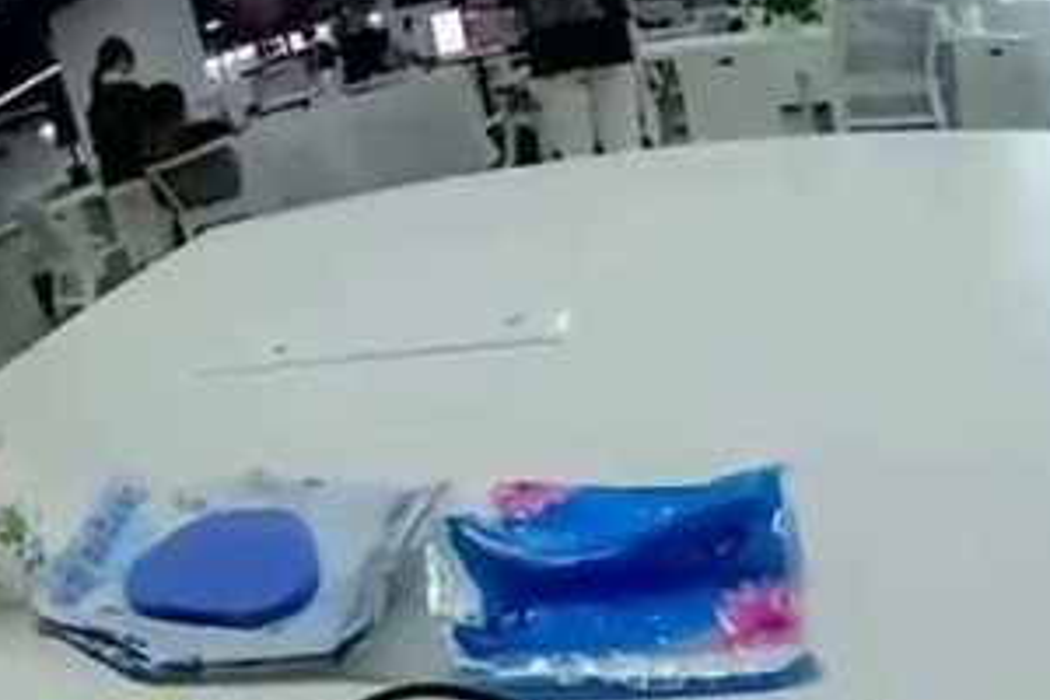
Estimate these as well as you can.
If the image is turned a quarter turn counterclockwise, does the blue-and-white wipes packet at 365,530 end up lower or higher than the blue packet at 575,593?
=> lower
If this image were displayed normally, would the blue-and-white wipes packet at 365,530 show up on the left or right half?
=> left
